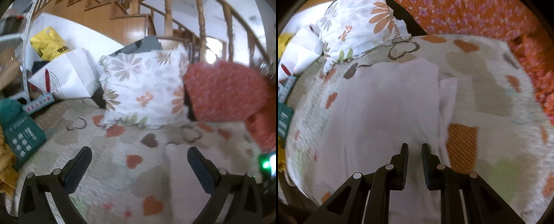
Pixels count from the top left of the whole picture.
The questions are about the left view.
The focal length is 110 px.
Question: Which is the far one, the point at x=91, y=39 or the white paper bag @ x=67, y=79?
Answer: The point at x=91, y=39 is deeper.

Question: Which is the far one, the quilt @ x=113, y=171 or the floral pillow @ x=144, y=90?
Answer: The floral pillow is deeper.

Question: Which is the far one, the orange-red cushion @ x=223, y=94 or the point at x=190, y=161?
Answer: The orange-red cushion @ x=223, y=94 is deeper.

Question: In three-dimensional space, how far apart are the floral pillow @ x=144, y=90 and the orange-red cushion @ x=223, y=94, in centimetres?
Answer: Roughly 45.1 centimetres.

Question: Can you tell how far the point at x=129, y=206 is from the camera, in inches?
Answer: About 8.2 inches.

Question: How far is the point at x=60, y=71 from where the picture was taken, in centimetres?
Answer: About 50.0 centimetres from the camera.

